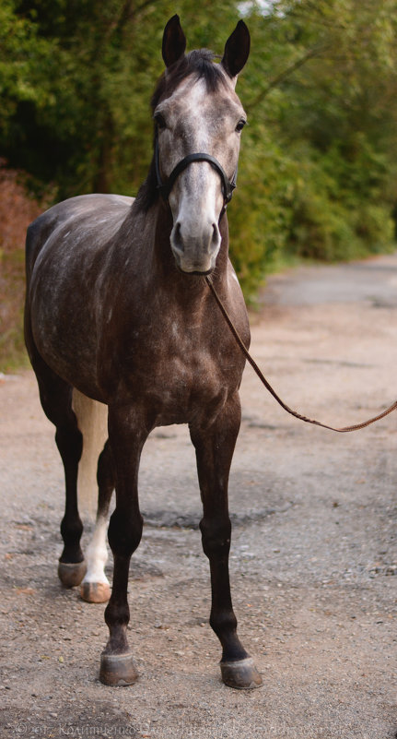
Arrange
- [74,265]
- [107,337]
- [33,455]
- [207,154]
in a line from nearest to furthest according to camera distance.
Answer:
[207,154]
[107,337]
[74,265]
[33,455]

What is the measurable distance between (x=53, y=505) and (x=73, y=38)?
15.3 metres

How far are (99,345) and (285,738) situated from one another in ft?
6.12

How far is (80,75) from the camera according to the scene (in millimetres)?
23781

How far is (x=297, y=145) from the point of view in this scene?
57719 mm

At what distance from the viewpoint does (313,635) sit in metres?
7.05

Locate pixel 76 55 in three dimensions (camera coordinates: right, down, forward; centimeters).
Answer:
(-179, -461, 2402)

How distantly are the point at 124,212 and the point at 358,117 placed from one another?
63.4m

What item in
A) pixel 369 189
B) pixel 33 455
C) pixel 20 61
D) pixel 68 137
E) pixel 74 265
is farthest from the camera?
pixel 369 189

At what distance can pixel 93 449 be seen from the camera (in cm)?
842

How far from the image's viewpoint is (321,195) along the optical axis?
6225cm

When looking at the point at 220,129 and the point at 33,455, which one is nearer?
the point at 220,129

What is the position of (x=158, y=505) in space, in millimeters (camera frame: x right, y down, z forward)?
(-246, 843, 10156)

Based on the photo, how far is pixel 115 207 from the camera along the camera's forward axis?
879cm

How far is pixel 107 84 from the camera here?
2309cm

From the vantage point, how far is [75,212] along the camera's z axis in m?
9.11

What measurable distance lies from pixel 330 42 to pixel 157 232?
22195 mm

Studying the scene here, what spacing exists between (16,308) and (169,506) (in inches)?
356

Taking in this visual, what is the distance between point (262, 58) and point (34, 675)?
20.6 meters

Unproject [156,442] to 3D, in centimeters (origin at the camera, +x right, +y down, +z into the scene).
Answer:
(-34, 58, 1305)

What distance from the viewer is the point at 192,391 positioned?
6074 millimetres

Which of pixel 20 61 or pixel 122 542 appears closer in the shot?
pixel 122 542

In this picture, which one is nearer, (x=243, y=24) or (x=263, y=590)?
(x=243, y=24)
